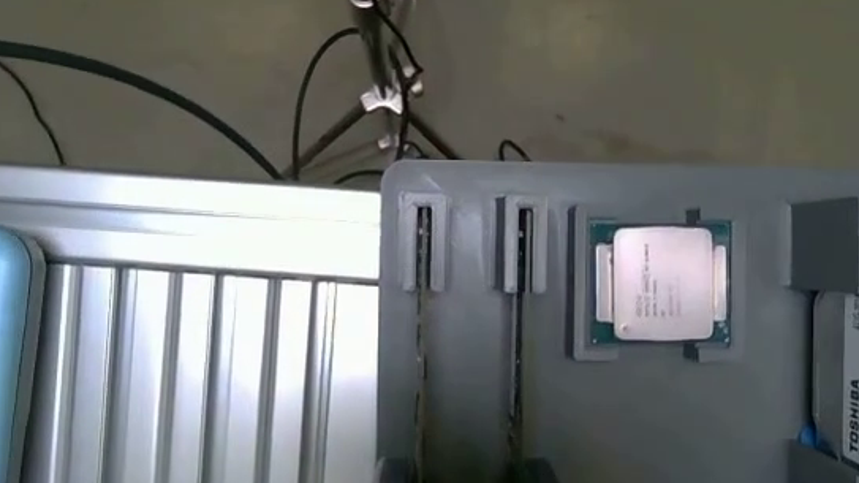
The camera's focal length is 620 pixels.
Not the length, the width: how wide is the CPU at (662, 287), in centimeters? 5.0 centimeters
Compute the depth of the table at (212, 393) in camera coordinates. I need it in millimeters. 252 millimeters
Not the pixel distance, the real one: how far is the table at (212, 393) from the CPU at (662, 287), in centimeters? 18.0 centimeters
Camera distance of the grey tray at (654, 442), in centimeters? 24.2 centimeters
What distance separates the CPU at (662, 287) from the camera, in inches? 9.0 inches
